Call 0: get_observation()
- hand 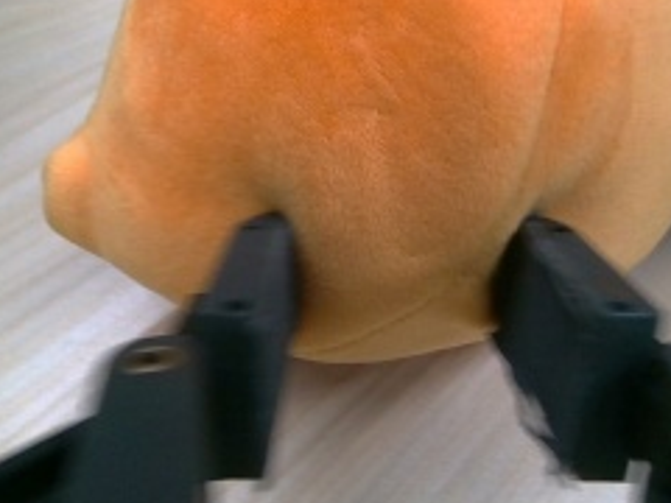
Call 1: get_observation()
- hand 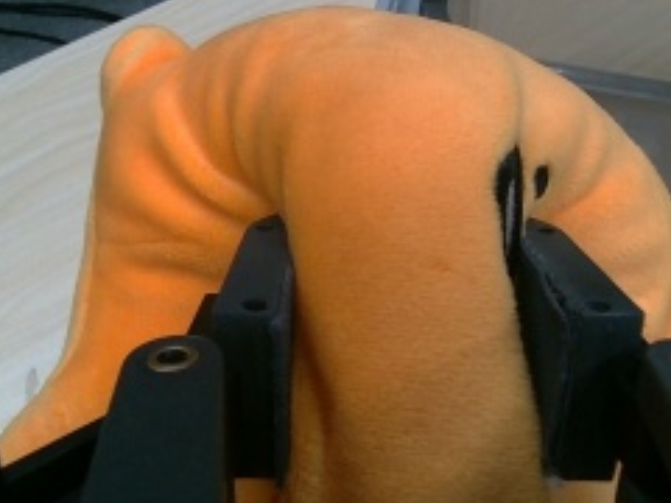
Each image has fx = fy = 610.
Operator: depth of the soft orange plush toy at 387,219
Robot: 8.6 cm
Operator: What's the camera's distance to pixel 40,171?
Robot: 36.8 cm
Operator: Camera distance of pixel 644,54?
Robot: 39.3 cm
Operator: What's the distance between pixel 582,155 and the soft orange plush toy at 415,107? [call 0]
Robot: 3.0 cm
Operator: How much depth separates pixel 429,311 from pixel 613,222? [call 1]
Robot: 2.8 cm
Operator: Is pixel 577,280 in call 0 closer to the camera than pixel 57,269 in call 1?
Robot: yes
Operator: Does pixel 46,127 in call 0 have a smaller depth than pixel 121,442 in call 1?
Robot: no
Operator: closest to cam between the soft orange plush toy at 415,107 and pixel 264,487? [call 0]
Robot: the soft orange plush toy at 415,107
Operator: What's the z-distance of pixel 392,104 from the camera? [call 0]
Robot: 8.5 cm
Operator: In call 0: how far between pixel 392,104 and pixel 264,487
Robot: 9.6 cm
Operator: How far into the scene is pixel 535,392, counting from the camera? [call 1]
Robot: 8.3 cm
